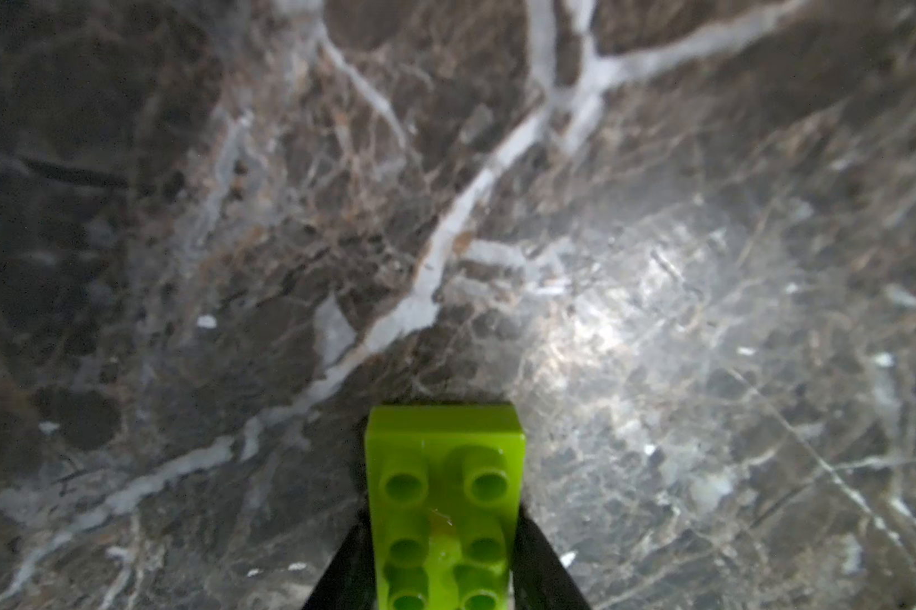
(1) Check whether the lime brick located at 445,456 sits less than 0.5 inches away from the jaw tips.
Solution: no
